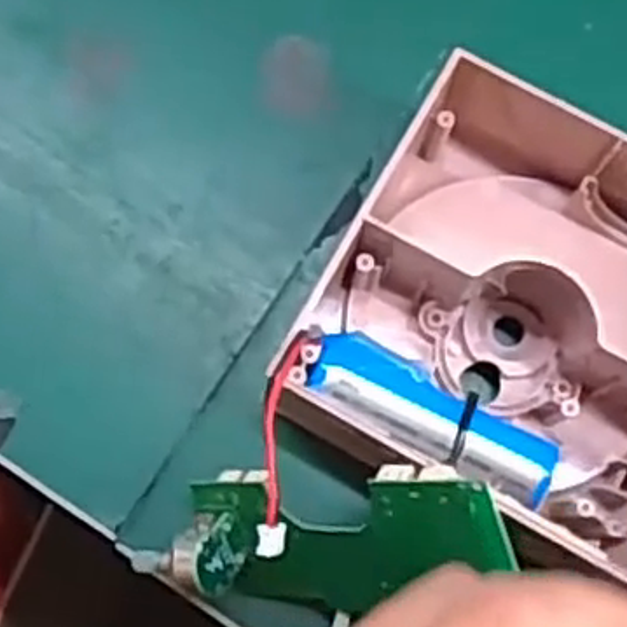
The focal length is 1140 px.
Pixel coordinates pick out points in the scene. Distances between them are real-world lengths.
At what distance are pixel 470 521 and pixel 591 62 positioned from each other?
0.524ft

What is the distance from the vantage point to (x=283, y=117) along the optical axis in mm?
344

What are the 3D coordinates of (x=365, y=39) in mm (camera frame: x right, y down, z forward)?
(16, -84, 348)

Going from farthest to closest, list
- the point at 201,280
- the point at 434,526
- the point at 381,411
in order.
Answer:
the point at 201,280 → the point at 381,411 → the point at 434,526

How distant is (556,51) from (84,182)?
5.87 inches

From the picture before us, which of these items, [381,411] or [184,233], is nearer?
[381,411]

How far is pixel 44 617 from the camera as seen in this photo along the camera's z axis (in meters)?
0.680

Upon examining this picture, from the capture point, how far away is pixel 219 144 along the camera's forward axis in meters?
0.342

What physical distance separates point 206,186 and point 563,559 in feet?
0.479

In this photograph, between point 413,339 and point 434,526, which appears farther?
point 413,339

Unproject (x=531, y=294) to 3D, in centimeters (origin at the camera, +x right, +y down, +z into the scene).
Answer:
(6.1, -0.5, 32.2)

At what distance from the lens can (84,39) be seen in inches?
13.57

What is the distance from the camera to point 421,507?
0.269 meters

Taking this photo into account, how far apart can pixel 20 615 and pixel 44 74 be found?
434 mm

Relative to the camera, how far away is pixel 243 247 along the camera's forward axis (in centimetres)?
33.4

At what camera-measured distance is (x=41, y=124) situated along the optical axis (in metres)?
0.337

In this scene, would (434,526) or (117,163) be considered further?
(117,163)

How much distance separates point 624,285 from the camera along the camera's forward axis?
32.3 centimetres

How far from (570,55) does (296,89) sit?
0.279 ft

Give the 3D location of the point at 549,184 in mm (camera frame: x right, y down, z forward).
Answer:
(68, -38, 333)

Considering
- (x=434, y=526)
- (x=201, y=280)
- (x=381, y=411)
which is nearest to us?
(x=434, y=526)

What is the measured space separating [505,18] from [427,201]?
69 mm

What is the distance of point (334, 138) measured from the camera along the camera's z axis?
343 millimetres
